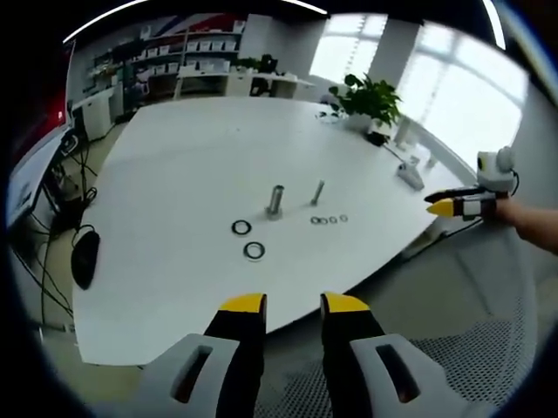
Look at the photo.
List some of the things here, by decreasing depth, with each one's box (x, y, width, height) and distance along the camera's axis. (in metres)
1. green potted plant: [329, 74, 72, 72]; 0.802 m
2. large metal bolt: [265, 185, 19, 35]; 0.339 m

